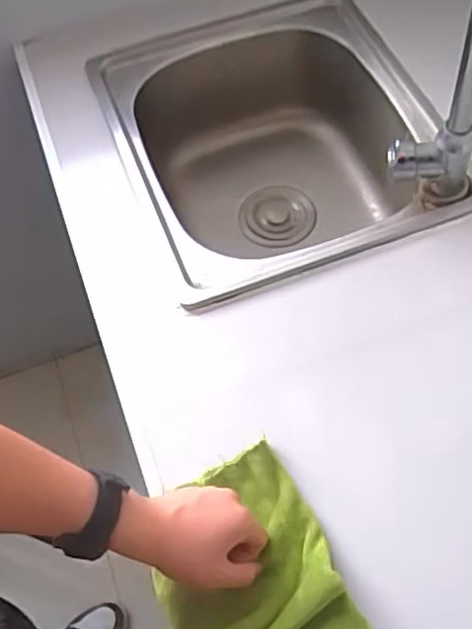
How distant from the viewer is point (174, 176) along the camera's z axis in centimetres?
98.5

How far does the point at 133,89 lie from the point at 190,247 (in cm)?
29.4

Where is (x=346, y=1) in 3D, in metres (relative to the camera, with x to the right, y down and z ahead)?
(0.151, -0.420, 0.914)

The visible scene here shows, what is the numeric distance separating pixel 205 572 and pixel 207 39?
69.7 centimetres

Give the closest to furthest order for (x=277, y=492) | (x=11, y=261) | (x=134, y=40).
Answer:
(x=277, y=492), (x=134, y=40), (x=11, y=261)

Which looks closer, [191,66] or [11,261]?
[191,66]

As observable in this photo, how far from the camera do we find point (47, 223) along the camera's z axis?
3.441ft

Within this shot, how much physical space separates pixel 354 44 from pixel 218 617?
69.8 centimetres

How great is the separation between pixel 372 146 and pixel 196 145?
25.1 centimetres

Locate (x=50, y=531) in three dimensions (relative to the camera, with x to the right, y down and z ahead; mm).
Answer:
(-126, 148, 433)

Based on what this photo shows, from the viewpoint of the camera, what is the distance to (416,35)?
1.054 m

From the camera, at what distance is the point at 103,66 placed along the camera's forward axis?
2.829 feet

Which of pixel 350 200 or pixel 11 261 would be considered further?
pixel 11 261

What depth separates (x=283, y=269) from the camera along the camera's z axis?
2.251ft

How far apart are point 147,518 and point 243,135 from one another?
65.1 centimetres

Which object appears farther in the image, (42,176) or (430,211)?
(42,176)

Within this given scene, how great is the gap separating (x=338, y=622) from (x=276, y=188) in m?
0.620

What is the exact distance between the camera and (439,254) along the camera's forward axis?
68.4cm

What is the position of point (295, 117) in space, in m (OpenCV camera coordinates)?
(0.087, -0.277, 0.951)

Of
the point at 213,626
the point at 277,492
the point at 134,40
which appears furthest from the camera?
the point at 134,40

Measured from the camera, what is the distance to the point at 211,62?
90.9 cm

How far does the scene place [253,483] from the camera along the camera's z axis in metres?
0.561

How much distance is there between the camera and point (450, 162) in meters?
0.677
